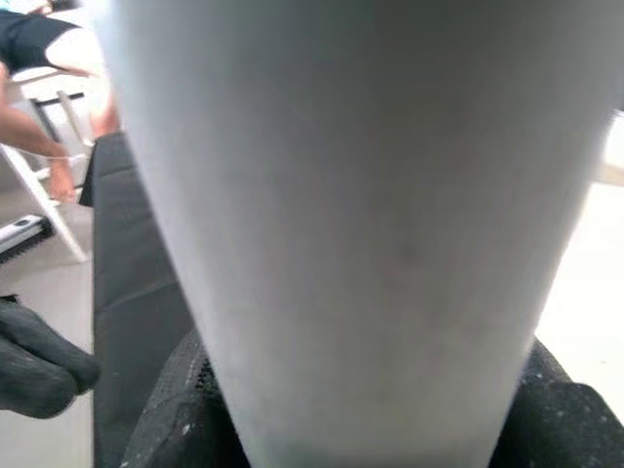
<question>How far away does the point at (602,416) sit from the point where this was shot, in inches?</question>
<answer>About 2.3 inches</answer>
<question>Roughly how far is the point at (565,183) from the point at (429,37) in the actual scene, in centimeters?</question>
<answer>About 2.3 centimeters</answer>
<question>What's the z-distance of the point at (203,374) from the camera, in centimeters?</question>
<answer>About 6.4 centimeters</answer>
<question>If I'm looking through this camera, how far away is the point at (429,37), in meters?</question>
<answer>About 0.035 meters</answer>
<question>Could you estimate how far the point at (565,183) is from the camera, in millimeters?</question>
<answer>About 44 millimeters</answer>
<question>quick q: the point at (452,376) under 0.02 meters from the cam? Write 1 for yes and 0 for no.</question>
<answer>0</answer>
